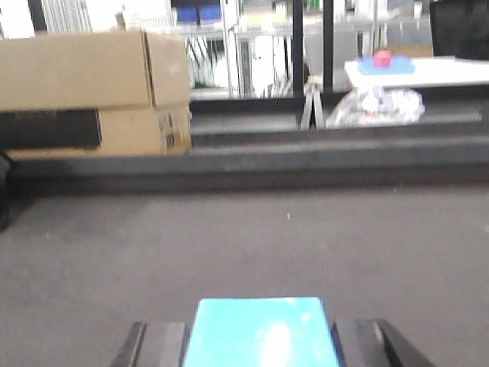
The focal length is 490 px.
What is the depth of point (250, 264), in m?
0.689
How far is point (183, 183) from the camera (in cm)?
93.1
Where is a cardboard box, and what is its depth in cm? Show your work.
Pixel: (86, 94)
Edge pixels: (62, 35), (66, 156)
Apparent span = √((66 − 62)² + (156 − 35)²) = 121 px
Real span ≈ 21.4 cm
Depth = focal length × real span ÷ apparent span = 490 × 21.4 ÷ 121 = 86.7 cm
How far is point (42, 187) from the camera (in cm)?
96.7
